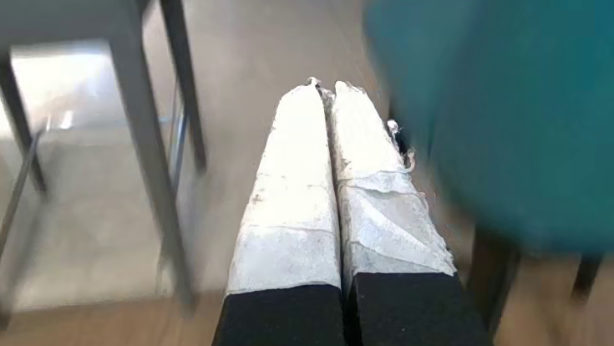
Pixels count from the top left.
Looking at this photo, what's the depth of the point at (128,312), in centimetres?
99.9 cm.

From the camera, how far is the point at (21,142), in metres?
1.160 m.

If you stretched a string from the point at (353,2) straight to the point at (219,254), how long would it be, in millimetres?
1370 mm.

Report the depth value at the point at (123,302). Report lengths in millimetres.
1015 mm.

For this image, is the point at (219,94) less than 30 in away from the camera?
No.

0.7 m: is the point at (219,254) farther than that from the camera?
Yes.

